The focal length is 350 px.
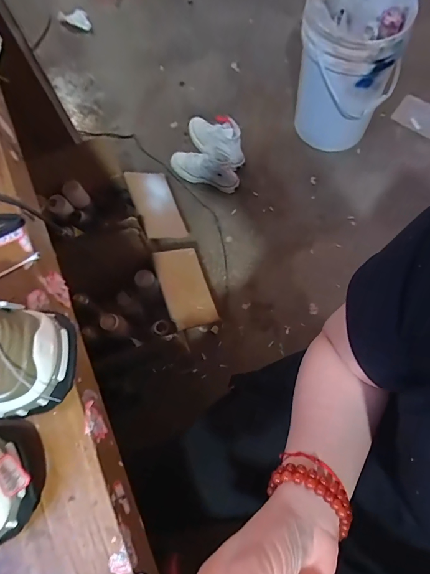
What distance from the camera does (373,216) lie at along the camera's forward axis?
1.207 metres

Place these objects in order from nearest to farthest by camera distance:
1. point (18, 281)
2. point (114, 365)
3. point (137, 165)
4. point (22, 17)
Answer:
point (18, 281), point (114, 365), point (137, 165), point (22, 17)

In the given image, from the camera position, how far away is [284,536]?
192mm

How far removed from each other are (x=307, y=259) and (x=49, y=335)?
997 millimetres

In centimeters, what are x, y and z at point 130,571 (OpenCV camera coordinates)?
(-6.5, 22.2, 24.4)

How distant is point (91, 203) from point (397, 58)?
961 millimetres

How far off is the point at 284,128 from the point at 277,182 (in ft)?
0.660

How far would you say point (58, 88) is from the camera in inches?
58.88

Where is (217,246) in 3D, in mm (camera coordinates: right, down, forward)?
(16, -123, 1211)

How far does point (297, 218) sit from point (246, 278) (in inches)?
10.90

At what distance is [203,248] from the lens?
1.207 metres

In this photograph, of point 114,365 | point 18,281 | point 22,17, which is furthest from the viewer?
point 22,17

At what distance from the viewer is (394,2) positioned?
1.038 meters

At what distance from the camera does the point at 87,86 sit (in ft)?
5.003

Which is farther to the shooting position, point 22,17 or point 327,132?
point 22,17

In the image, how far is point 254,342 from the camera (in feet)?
3.510

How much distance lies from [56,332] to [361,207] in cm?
116.0

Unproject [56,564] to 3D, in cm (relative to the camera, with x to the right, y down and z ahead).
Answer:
(-12.3, 21.8, 25.1)

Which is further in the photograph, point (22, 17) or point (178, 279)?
point (22, 17)

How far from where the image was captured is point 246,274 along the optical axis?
3.815ft

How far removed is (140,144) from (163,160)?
4.56 inches

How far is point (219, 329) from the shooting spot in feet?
3.570

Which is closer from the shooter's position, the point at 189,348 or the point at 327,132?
the point at 189,348
